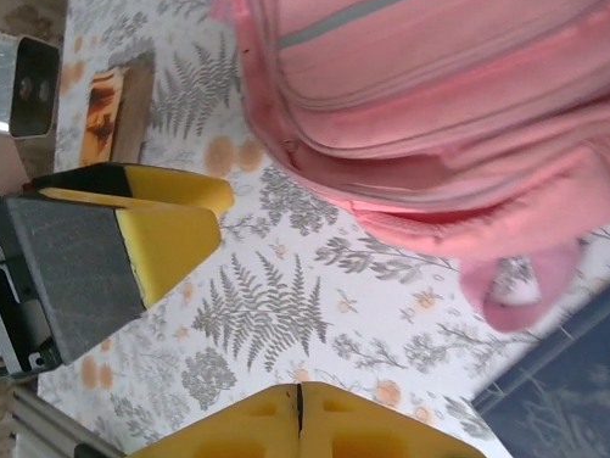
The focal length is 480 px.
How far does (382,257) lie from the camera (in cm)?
32.9

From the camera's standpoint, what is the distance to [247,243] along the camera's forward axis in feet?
1.350

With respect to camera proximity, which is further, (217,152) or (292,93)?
(217,152)

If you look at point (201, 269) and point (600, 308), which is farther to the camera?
point (201, 269)

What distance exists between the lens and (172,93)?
49.1cm

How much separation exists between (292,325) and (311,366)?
0.111ft

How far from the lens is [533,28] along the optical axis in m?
0.210

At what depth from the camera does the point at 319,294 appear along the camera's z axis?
361 millimetres

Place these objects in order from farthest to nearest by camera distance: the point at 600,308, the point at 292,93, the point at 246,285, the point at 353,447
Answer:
the point at 246,285, the point at 292,93, the point at 600,308, the point at 353,447

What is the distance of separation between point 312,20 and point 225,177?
17.5cm

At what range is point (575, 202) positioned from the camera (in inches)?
8.19

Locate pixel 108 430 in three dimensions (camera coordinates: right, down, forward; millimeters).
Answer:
(-226, 232, 538)

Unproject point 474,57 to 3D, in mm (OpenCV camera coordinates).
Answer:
(81, -82, 228)

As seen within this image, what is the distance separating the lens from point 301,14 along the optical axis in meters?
0.308

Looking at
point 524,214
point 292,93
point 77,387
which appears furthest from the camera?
point 77,387

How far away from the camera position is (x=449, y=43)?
23.6cm

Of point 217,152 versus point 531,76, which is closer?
point 531,76

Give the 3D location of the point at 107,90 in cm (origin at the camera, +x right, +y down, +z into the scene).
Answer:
(-22.1, -15.4, 52.2)

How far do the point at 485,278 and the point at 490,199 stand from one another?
7.8 centimetres

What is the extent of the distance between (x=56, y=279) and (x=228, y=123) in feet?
0.994

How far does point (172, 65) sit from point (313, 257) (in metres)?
0.274

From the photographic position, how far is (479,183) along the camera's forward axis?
21.9 cm

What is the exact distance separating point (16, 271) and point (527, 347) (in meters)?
0.254
